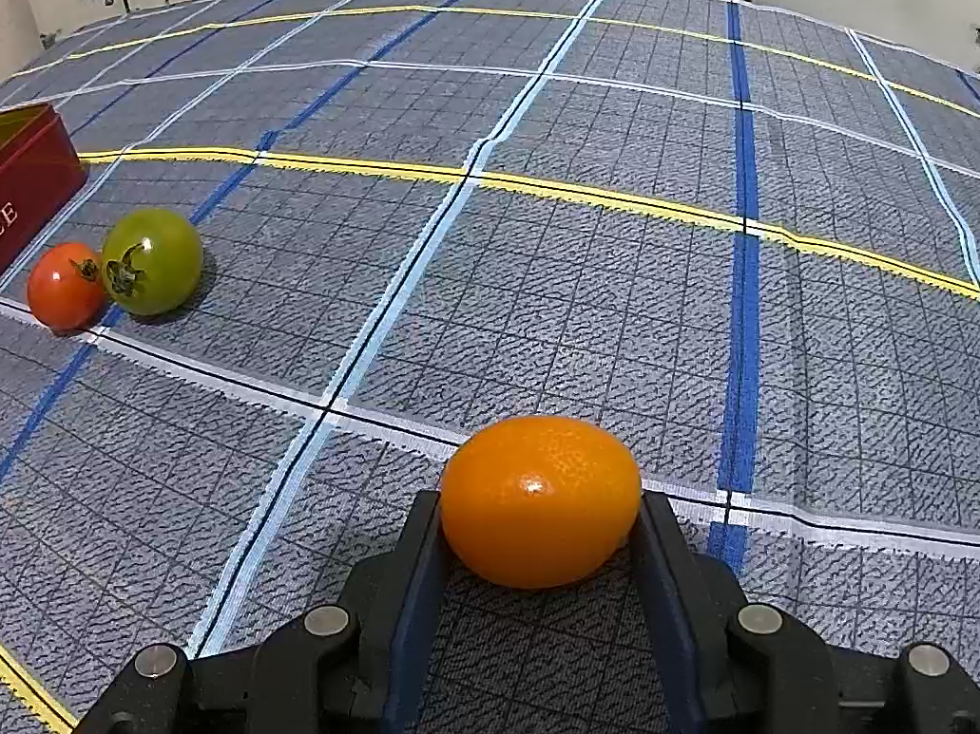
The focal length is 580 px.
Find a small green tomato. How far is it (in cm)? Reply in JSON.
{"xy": [153, 259], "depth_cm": 15.0}
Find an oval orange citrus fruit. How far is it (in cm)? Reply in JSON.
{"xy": [539, 501], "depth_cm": 9.9}
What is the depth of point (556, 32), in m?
0.323
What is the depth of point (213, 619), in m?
0.109
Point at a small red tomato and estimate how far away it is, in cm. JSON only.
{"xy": [63, 285], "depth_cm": 15.1}
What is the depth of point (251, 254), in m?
0.188
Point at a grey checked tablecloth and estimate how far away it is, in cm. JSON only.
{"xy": [637, 306], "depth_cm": 17.0}
